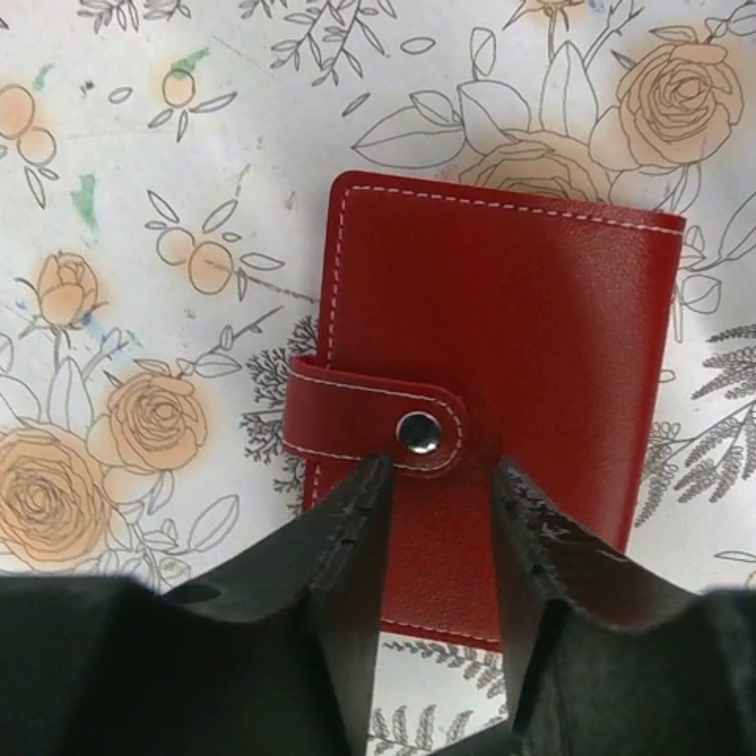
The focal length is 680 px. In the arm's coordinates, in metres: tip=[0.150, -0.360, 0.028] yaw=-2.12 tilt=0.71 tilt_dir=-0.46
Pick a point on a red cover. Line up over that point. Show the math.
Red cover: at (496, 300)
Spot straight below the gripper: (437, 470)
Gap right in the picture ~ 0.013 m
Gap up in the picture ~ 0.037 m
Picture right, in the arm's axes = (cos(yaw), sin(yaw)) = (cos(-2.12), sin(-2.12)) = (-0.522, -0.853)
Picture up, in the arm's axes = (-sin(yaw), cos(yaw)) = (0.853, -0.522)
Move = gap right * picture right + gap up * picture up = 0.013 * (-0.522, -0.853) + 0.037 * (0.853, -0.522) = (0.025, -0.030) m
Target = tip + move = (0.150, -0.360) + (0.025, -0.030) = (0.175, -0.390) m
Distance to move = sqrt(0.025**2 + (-0.030)**2) = 0.039 m
Lined up to begin with (within 0.02 m)? 0.039 >= 0.02, so no
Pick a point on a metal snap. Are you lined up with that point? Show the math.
Metal snap: at (418, 426)
Spot straight below the gripper: (437, 470)
Gap right in the picture ~ -0.004 m
Gap up in the picture ~ 0.010 m
Picture right, in the arm's axes = (cos(yaw), sin(yaw)) = (cos(-2.12), sin(-2.12)) = (-0.522, -0.853)
Picture up, in the arm's axes = (-sin(yaw), cos(yaw)) = (0.853, -0.522)
Move = gap right * picture right + gap up * picture up = -0.004 * (-0.522, -0.853) + 0.010 * (0.853, -0.522) = (0.011, -0.002) m
Target = tip + move = (0.150, -0.360) + (0.011, -0.002) = (0.161, -0.362) m
Distance to move = sqrt(0.011**2 + (-0.002)**2) = 0.011 m
Lined up (within 0.02 m)? 0.011 < 0.02, so yes
